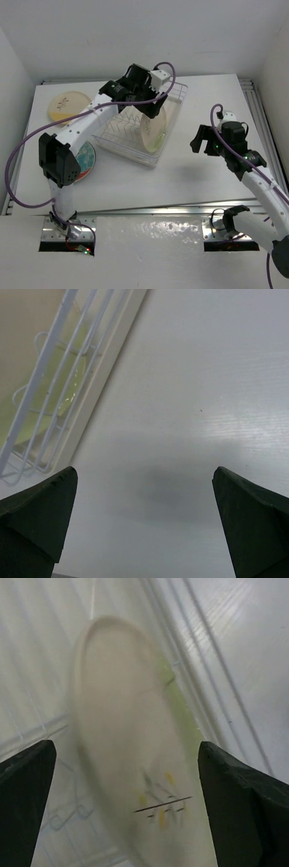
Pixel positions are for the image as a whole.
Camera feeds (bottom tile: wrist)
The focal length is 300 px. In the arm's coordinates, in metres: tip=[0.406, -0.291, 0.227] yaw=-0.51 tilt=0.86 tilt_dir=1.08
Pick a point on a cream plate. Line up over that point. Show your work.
Cream plate: pixel (135, 755)
Spot straight below the gripper: (128, 739)
Error right in the picture ≈ 0.004 m
Error up in the picture ≈ -0.011 m
Picture right, in the arm's axes = (cos(yaw), sin(yaw)) = (cos(-0.51), sin(-0.51)) = (0.873, -0.488)
Picture up, in the arm's axes = (-sin(yaw), cos(yaw)) = (0.488, 0.873)
Move = error right * picture right + error up * picture up = 0.004 * (0.873, -0.488) + (-0.011) * (0.488, 0.873) = (-0.002, -0.012) m
New position = tip + move = (0.406, -0.291) + (-0.002, -0.012) = (0.404, -0.303) m
Length of the move = sqrt((-0.002)^2 + (-0.012)^2) = 0.012 m
Lined up before the move (within 0.02 m)? 0.012 < 0.02, so yes
